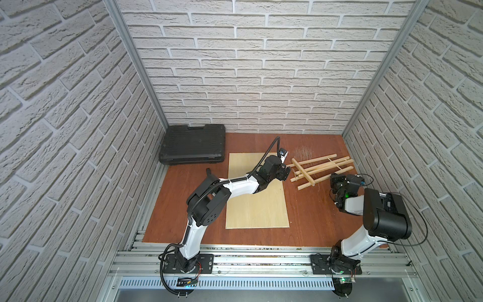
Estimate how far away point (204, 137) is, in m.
1.15
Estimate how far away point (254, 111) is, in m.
1.13
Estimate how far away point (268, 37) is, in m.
0.81
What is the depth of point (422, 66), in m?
0.71
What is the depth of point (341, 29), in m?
0.79
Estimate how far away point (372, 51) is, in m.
0.86
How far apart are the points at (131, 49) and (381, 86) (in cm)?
122.4
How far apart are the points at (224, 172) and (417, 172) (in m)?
0.87
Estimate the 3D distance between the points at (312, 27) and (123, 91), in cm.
86.4
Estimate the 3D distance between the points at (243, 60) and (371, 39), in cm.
58.1
